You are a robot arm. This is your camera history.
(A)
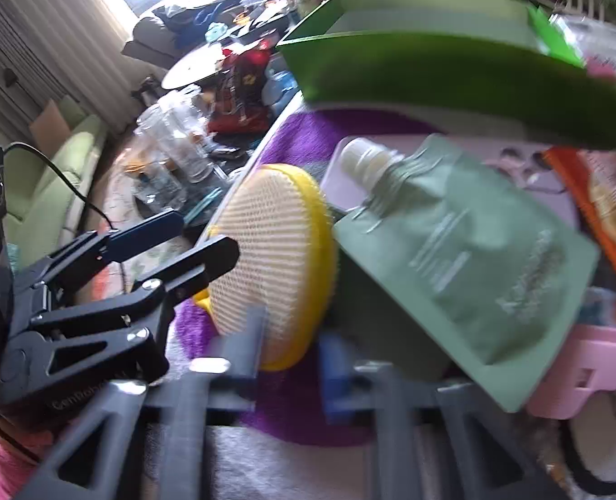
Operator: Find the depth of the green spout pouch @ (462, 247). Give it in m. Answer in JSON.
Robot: {"result_m": 0.100}
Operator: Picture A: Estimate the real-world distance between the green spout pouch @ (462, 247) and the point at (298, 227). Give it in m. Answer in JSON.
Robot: {"result_m": 0.067}
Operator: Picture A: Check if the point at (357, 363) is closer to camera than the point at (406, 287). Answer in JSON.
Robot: {"result": true}
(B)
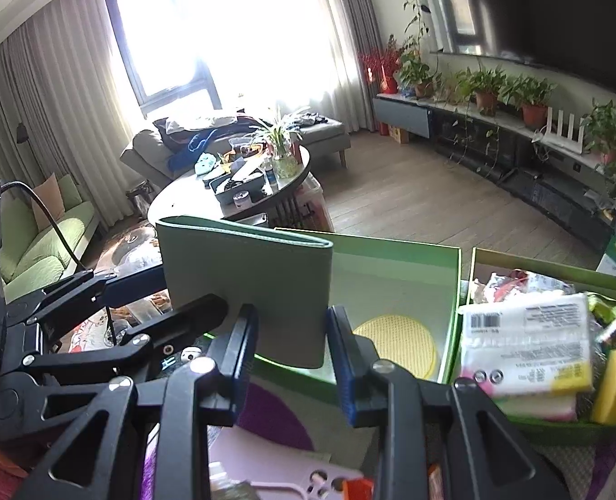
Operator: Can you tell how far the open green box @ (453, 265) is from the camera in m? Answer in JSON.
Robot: {"result_m": 0.321}
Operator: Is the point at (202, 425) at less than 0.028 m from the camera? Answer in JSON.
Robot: {"result": false}
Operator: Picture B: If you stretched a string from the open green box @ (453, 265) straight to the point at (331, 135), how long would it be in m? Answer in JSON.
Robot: {"result_m": 1.638}
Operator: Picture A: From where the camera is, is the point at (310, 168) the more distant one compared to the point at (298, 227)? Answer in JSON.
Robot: {"result": true}
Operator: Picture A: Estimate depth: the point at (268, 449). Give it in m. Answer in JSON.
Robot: {"result_m": 0.123}
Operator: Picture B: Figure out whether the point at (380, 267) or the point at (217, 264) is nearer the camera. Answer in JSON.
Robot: {"result": "point at (217, 264)"}
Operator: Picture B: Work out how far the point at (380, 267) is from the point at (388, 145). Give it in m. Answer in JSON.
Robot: {"result_m": 2.102}
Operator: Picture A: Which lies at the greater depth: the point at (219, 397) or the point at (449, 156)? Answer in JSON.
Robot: {"result": "point at (449, 156)"}
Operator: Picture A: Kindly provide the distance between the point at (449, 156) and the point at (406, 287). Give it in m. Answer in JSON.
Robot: {"result_m": 0.074}
